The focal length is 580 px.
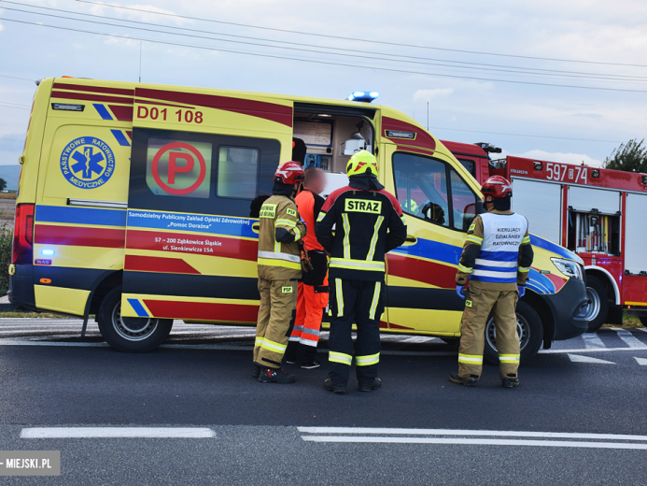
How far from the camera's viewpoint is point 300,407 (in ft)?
14.5

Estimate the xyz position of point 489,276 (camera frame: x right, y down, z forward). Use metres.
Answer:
(1.55, 0.31, 5.46)

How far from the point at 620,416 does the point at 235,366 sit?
3.35 metres

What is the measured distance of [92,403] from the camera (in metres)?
4.17

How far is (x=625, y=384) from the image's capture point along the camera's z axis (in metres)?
5.78

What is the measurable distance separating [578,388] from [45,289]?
5.19m

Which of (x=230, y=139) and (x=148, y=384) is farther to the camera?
(x=230, y=139)

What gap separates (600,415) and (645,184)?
7.77 m

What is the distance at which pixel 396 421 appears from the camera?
4198mm

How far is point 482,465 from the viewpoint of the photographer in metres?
3.43

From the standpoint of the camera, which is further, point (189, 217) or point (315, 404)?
point (189, 217)

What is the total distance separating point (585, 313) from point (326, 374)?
313 cm

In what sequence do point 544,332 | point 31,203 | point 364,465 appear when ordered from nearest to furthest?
point 364,465 → point 31,203 → point 544,332

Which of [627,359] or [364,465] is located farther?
[627,359]

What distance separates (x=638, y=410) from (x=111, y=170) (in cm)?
520

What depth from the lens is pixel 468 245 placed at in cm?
543

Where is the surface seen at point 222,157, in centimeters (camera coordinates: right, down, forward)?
(-101, -86, 579)

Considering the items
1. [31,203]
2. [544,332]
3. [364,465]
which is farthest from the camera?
[544,332]

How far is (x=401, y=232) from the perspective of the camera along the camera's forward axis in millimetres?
5011

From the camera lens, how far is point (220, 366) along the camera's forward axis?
557 centimetres

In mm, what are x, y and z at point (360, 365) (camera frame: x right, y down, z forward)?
(318, 1046, 4947)

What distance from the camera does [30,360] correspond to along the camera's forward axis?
17.5 feet

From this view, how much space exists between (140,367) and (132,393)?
83 cm
